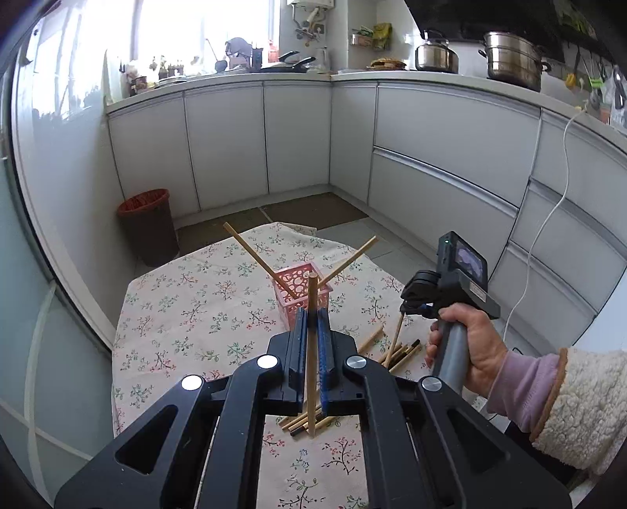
Input: The floral cloth at (204, 313) — depth, in centimeters?
Output: 42.5 cm
Input: When you look at this photo, can you tell me which of the two, the spot at pixel (466, 422) or the spot at pixel (322, 222), is positioned farther away from the camera that took it?
Output: the spot at pixel (322, 222)
Input: How far is the red bin at (147, 219) from where the picture was taken, in centimeters?
Output: 80.2 cm
Input: Where in the image do you see a wooden chopstick, and how far from the camera (in centimeters)?
Output: (312, 376), 12.3 cm
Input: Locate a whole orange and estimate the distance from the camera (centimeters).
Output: I don't see a whole orange.
Input: How far is the spot at pixel (470, 221) from where the picture was taken, in centimeters?
Output: 70.8 cm
